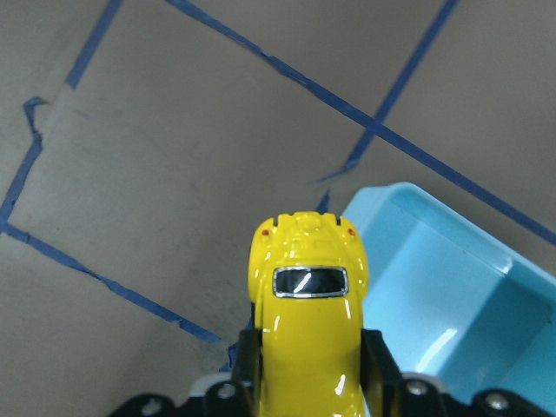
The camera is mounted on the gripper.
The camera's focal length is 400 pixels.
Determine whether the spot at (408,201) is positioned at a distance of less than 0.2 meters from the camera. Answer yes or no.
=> No
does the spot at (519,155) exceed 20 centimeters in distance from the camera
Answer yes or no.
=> Yes
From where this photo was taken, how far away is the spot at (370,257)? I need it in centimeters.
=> Approx. 36.0 centimeters
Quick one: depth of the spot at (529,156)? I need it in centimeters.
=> Approx. 35.1 centimeters
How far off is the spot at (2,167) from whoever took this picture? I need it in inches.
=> Approx. 13.5 inches
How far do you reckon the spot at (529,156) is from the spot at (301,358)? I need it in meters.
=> Approx. 0.311 meters
